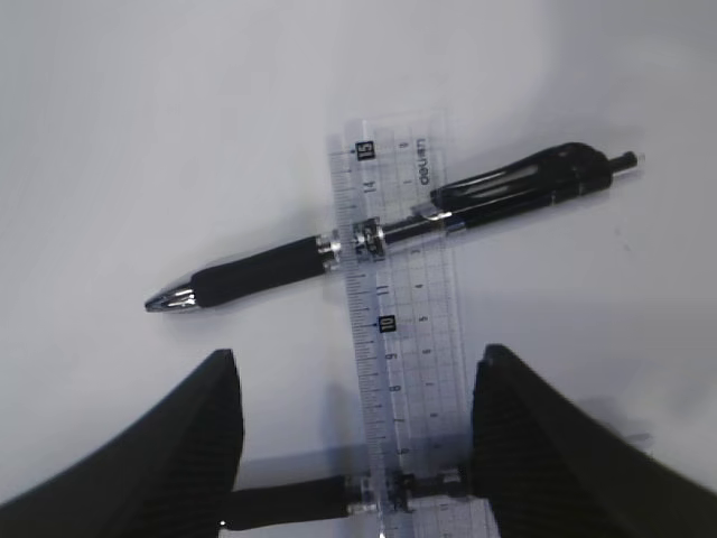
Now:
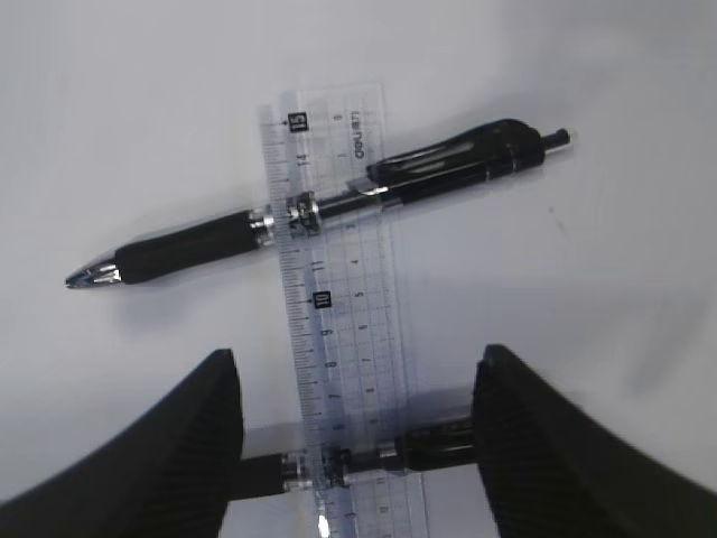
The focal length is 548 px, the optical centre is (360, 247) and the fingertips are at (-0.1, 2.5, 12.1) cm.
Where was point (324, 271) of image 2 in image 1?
[389, 295]
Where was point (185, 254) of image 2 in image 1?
[256, 279]
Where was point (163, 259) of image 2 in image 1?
[235, 284]
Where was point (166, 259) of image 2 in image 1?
[239, 283]
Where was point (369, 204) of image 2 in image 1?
[433, 229]
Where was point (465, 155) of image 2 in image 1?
[529, 179]
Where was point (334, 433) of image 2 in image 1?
[398, 457]
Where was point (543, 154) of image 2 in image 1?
[611, 176]
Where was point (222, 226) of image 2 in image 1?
[291, 252]
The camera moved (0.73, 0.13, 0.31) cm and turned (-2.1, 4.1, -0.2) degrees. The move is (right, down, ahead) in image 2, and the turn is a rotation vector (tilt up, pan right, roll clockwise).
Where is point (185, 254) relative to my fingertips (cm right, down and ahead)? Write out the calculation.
Match in image 1: (256, 279)
Lens distortion: small
Without the rotation = (256, 279) rotated by (2.1, -4.1, 0.2) degrees = (215, 259)
Disparity in x = 215 - 185 = 30 px
Pixels from centre = 215 - 360 = -145 px
Depth = (focal length × move right - pixels from centre × move ahead) / disparity = (548 × 0.73 - (-145) × 0.31) / 30 = (400.04 - (-44.95)) / 30 = 444.99 / 30 = 14.8 cm
Right of the camera = (x - centre x) × depth / focal length = (185 - 360) × 14.8 / 548 = -4.7 cm
Down from the camera = (y - centre y) × depth / focal length = (254 - 247) × 14.8 / 548 = 0.2 cm
From the fingertips = (right, down, depth) - fingertips = (-4.7, 0.2, 14.8) - (-0.1, 2.5, 12.1) = (-4.6, -2.3, 2.7) cm
Between the fingers? no
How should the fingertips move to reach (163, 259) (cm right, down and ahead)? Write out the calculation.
Match in image 1: (235, 284)
Lens distortion: small
Without the rotation = (235, 284) rotated by (2.1, -4.1, 0.2) degrees = (193, 264)
Disparity in x = 193 - 163 = 30 px
Pixels from centre = 193 - 360 = -167 px
Depth = (focal length × move right - pixels from centre × move ahead) / disparity = (548 × 0.73 - (-167) × 0.31) / 30 = (400.04 - (-51.77)) / 30 = 451.81 / 30 = 15.1 cm
Right of the camera = (x - centre x) × depth / focal length = (163 - 360) × 15.1 / 548 = -5.4 cm
Down from the camera = (y - centre y) × depth / focal length = (259 - 247) × 15.1 / 548 = 0.3 cm
From the fingertips = (right, down, depth) - fingertips = (-5.4, 0.3, 15.1) - (-0.1, 2.5, 12.1) = (-5.3, -2.2, 3.0) cm
Between the fingers? no
